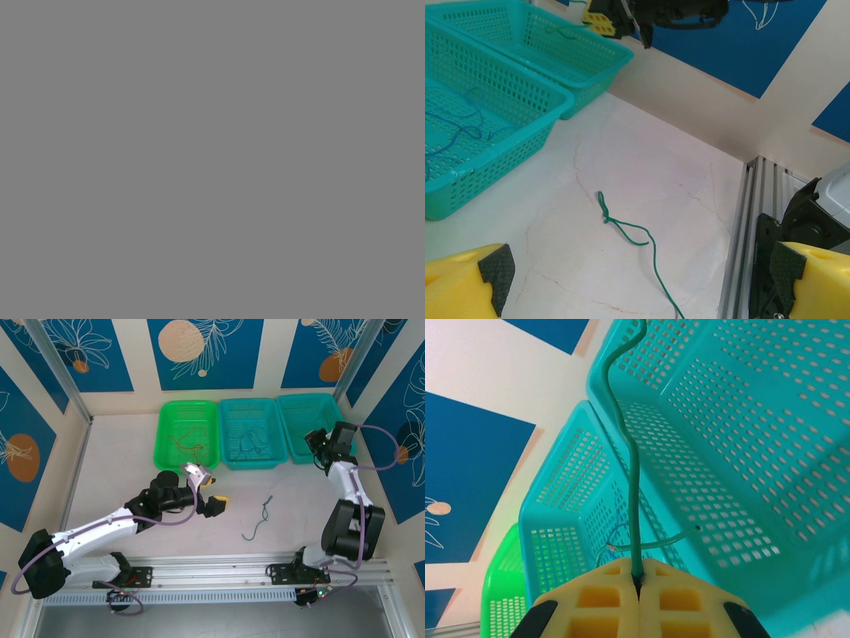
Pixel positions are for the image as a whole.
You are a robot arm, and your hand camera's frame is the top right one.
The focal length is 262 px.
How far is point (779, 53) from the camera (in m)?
0.531
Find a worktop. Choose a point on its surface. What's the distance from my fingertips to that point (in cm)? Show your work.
Where the fingertips would meet: pixel (642, 256), depth ≈ 9.4 cm
Worktop: pixel (690, 167), depth ≈ 53.7 cm
Ahead = object depth - fingertip depth = 53.7 - 9.4 = 44.3 cm
Right of the fingertips ≈ 10.7 cm
Down from the fingertips ≈ -1.8 cm
Distance = sqrt(ahead^2 + right^2 + down^2) = sqrt(44.3^2 + 10.7^2 + (-1.8)^2) = 45.6 cm
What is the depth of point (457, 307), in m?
0.068
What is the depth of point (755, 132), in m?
0.633
